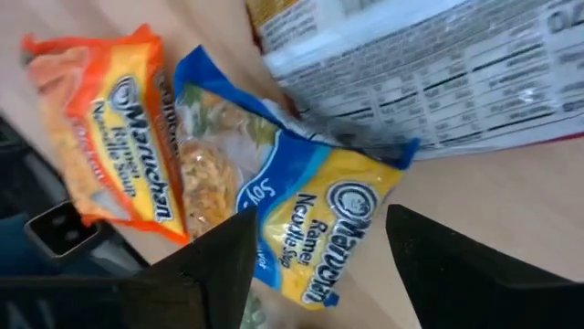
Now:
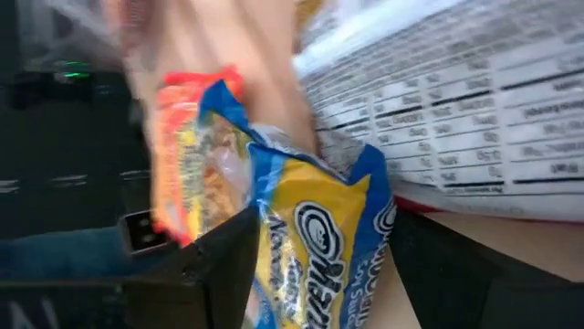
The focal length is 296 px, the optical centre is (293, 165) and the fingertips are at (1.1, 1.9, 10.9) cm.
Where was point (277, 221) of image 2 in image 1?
[307, 196]
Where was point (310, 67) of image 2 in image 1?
[293, 64]
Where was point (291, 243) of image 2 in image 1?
[317, 210]
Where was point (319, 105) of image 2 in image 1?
[314, 98]
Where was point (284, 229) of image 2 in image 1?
[311, 201]
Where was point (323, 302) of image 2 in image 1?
[348, 247]
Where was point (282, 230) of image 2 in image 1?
[309, 202]
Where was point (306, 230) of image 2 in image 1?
[338, 201]
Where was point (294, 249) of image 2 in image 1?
[320, 215]
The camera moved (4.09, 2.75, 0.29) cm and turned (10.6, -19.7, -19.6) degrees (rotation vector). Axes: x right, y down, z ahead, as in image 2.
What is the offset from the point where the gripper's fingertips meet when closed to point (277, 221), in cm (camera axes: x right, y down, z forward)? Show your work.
Match in image 1: (307, 196)
Lens distortion: small
With the camera's turn undone = (307, 196) rotated by (-10.6, 19.7, 19.6) degrees = (393, 279)
Parallax in x = 393 - 277 = 116 px
Pixels from centre = 393 - 293 = 100 px
Depth = (focal length * move right - pixels from centre * move ahead) / parallax = (296 * 4.09 - 100 * 0.29) / 116 = (1210.64 - 29) / 116 = 1181.64 / 116 = 10.2 cm
Right of the camera = (x - centre x) * depth / focal length = (277 - 293) * 10.2 / 296 = -0.6 cm
Down from the camera = (y - centre y) * depth / focal length = (221 - 165) * 10.2 / 296 = 1.9 cm
From the fingertips = (right, down, depth) - fingertips = (-0.6, 1.9, 10.2) - (1.1, 1.9, 10.9) = (-1.7, 0.0, -0.7) cm
Between the fingers? yes
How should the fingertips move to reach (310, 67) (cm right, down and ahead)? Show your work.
Match in image 1: (293, 64)
Lens distortion: small
With the camera's turn undone = (293, 64) rotated by (-10.6, 19.7, 19.6) degrees = (422, 140)
Parallax in x = 422 - 310 = 112 px
Pixels from centre = 422 - 293 = 129 px
Depth = (focal length * move right - pixels from centre * move ahead) / parallax = (296 * 4.09 - 129 * 0.29) / 112 = (1210.64 - 37.41) / 112 = 1173.23 / 112 = 10.5 cm
Right of the camera = (x - centre x) * depth / focal length = (310 - 293) * 10.5 / 296 = 0.6 cm
Down from the camera = (y - centre y) * depth / focal length = (67 - 165) * 10.5 / 296 = -3.5 cm
From the fingertips = (right, down, depth) - fingertips = (0.6, -3.5, 10.5) - (1.1, 1.9, 10.9) = (-0.5, -5.4, -0.4) cm
Between the fingers? no
